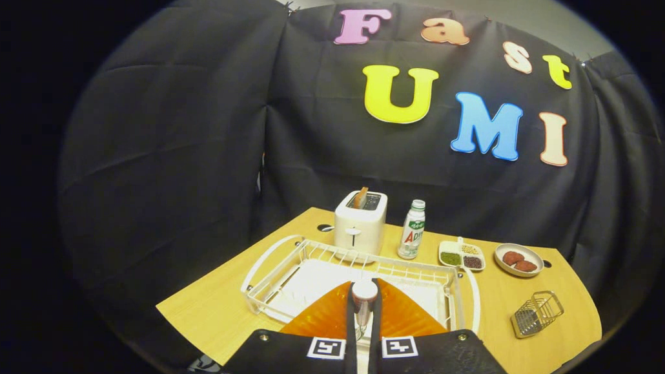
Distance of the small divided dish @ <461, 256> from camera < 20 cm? no
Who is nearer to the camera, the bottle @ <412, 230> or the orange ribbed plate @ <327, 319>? the orange ribbed plate
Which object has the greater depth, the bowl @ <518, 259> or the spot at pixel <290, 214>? the spot at pixel <290, 214>
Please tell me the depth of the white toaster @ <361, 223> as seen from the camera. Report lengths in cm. 47.8 cm
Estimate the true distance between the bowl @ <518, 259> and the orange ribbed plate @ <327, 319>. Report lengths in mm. 687 mm
